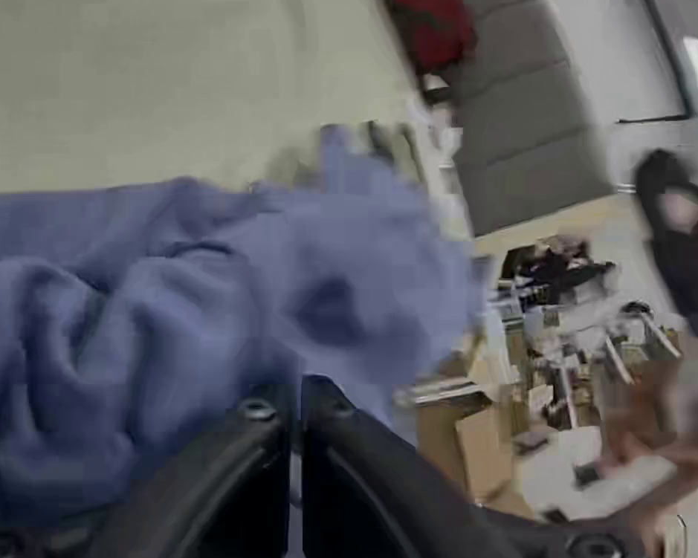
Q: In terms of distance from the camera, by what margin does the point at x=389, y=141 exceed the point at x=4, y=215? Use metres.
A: around 0.383 m
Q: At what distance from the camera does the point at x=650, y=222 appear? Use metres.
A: around 0.193 m
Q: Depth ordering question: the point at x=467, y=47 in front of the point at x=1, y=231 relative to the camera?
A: no
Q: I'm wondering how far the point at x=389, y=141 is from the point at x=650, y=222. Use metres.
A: around 0.324 m
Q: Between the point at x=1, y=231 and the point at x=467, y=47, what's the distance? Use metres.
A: around 0.916 m
